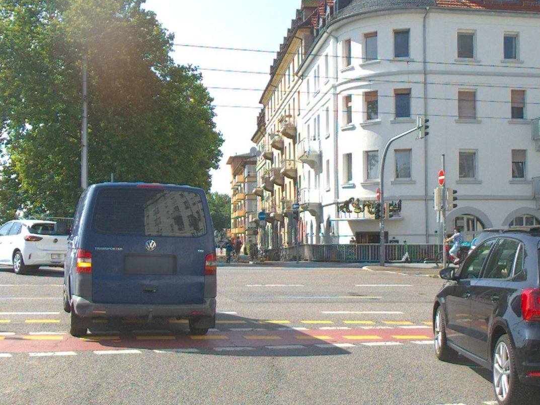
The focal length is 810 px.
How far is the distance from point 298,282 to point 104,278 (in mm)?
11904

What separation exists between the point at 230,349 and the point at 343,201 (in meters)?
41.4

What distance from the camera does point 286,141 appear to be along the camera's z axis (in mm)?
77805

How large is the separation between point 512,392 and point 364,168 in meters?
43.1

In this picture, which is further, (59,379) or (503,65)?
(503,65)

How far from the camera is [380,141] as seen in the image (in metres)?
48.6

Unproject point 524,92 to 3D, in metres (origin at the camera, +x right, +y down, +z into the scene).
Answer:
(15.34, -6.35, 49.49)

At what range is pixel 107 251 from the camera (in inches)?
381

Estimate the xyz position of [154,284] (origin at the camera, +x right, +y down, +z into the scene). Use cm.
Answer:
(-139, 94, 974)

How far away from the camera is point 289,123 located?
7058cm

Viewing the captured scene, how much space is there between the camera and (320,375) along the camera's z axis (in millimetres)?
8059

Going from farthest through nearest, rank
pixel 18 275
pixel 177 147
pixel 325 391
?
pixel 177 147, pixel 18 275, pixel 325 391

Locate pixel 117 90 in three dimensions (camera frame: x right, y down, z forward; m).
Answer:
(-8.39, -5.85, 44.70)

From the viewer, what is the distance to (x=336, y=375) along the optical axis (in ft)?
26.7

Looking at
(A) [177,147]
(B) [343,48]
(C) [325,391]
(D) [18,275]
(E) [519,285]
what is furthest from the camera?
(B) [343,48]

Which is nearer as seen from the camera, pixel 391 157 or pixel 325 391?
pixel 325 391

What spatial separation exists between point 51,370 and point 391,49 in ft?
141

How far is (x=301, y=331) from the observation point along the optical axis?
11.6 meters

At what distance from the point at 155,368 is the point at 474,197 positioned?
139ft

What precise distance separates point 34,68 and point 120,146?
6520 millimetres

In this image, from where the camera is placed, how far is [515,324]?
659 cm

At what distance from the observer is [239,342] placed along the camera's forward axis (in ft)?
33.4

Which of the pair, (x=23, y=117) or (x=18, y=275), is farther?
(x=23, y=117)
